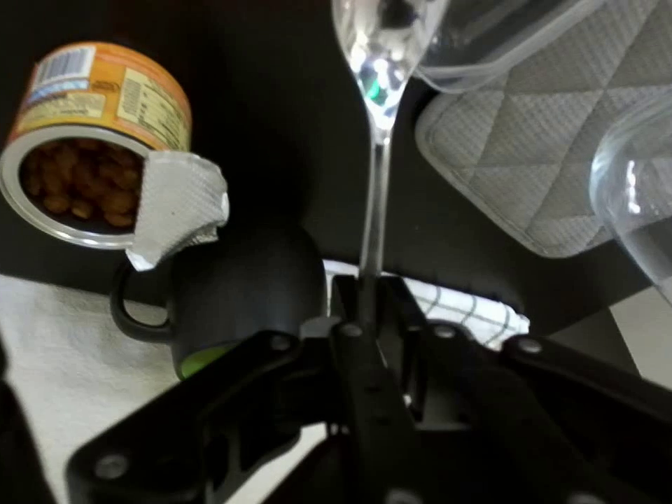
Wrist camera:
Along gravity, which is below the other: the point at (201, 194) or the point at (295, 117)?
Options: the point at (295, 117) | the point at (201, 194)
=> the point at (295, 117)
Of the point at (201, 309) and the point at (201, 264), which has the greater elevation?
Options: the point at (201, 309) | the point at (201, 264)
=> the point at (201, 309)
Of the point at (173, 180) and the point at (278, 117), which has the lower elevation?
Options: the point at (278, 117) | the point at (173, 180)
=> the point at (278, 117)
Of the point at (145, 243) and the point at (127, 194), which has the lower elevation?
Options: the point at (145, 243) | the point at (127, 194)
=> the point at (127, 194)
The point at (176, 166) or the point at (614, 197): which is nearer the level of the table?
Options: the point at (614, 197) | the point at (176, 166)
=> the point at (614, 197)
